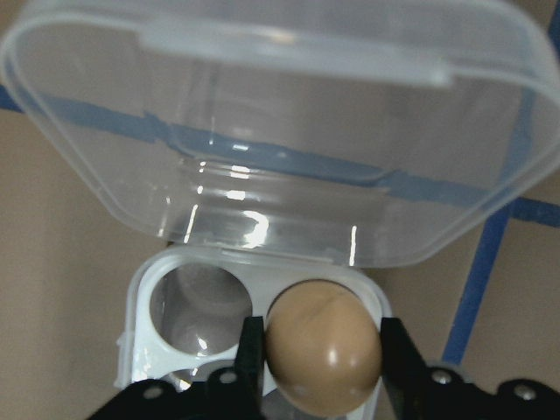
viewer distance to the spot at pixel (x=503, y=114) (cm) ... 17.5
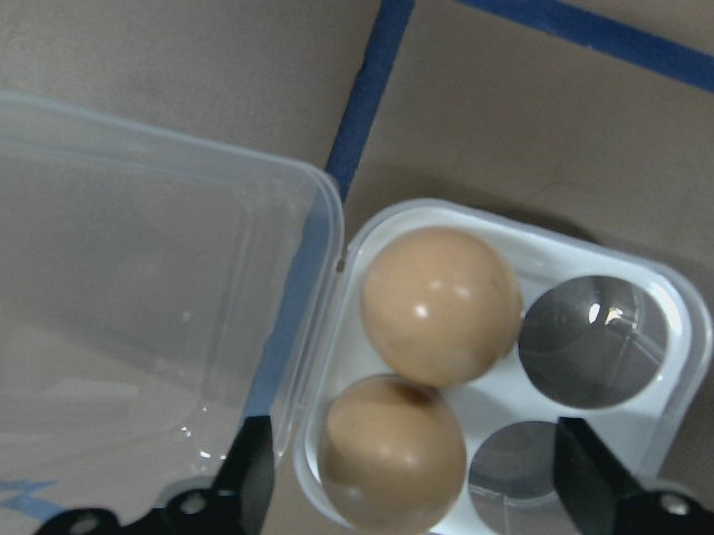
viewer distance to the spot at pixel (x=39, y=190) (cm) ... 18.4
